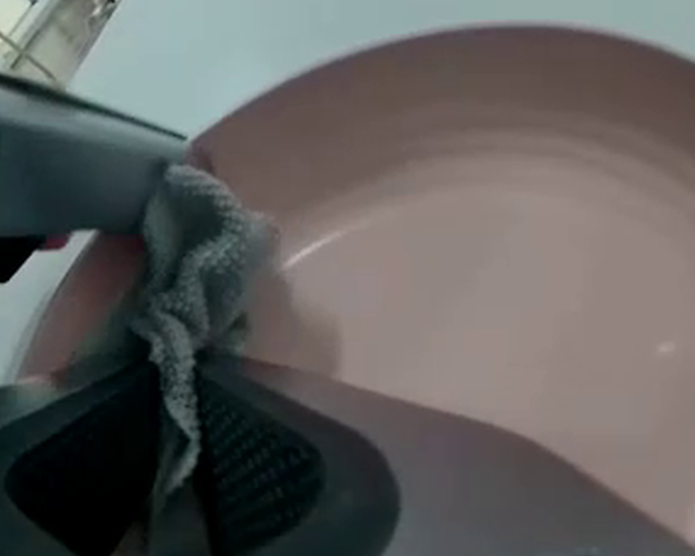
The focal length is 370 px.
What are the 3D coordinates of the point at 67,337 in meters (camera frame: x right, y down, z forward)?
(-0.091, 0.027, 0.104)

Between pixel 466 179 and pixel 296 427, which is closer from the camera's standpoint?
pixel 296 427

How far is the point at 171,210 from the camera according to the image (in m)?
0.103

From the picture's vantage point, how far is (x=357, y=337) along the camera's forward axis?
121 millimetres

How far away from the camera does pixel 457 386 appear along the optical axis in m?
0.115

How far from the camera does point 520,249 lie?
0.120m

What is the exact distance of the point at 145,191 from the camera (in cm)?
9.4

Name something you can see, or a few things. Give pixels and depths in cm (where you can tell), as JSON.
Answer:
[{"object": "small grey cloth", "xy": [188, 264], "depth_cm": 10.6}, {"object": "plate", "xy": [574, 240]}]

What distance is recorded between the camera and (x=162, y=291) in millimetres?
103

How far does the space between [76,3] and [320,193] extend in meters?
3.033

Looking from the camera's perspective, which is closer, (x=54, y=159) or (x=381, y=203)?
(x=54, y=159)

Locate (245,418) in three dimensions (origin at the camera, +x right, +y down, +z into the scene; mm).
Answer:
(-22, 33, 86)

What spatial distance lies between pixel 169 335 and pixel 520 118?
12.7cm

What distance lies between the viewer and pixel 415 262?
124mm

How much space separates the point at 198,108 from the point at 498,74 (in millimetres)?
131

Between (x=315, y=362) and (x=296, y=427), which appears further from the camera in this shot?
(x=315, y=362)

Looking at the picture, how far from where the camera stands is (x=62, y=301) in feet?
0.326

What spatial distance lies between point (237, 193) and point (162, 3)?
207 mm
